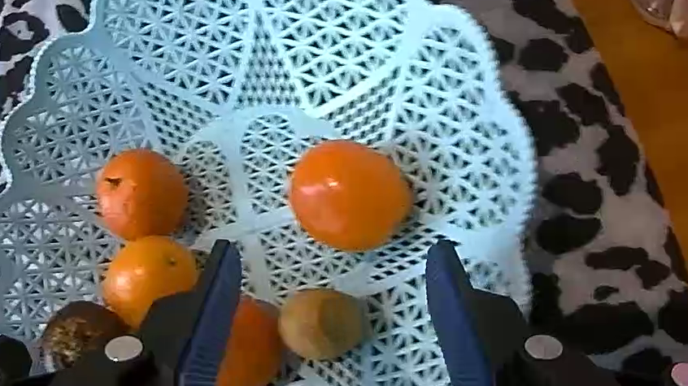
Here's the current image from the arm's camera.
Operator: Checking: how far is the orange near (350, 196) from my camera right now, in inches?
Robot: Approx. 6.4 in.
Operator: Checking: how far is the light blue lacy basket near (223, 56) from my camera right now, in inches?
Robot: Approx. 8.5 in.
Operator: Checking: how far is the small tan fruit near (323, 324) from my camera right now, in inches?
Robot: Approx. 6.3 in.
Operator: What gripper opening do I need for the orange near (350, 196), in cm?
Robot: Approx. 4.1 cm.
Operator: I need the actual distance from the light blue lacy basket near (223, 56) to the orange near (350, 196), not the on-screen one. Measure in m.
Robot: Approx. 0.093 m.
